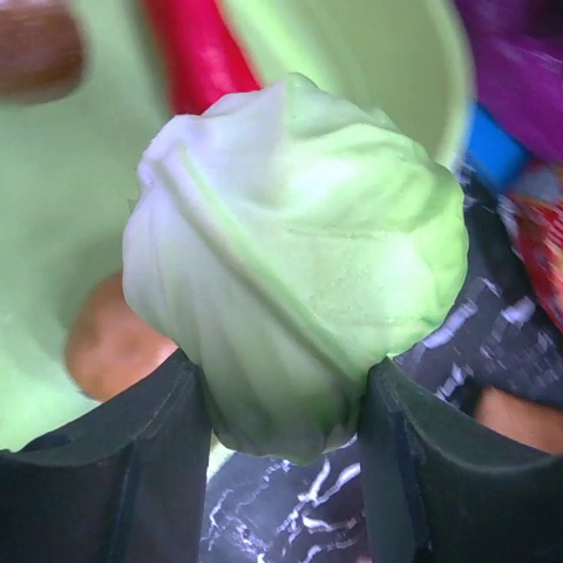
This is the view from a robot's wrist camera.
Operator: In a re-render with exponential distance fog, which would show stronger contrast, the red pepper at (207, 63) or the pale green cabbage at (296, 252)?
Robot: the pale green cabbage
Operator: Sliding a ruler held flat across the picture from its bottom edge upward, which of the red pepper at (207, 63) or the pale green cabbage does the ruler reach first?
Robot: the pale green cabbage
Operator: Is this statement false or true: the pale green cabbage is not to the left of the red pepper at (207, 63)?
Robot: true
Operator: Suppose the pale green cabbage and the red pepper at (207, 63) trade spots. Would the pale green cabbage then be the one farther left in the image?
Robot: yes
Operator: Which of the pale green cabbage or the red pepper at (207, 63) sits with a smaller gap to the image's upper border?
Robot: the red pepper
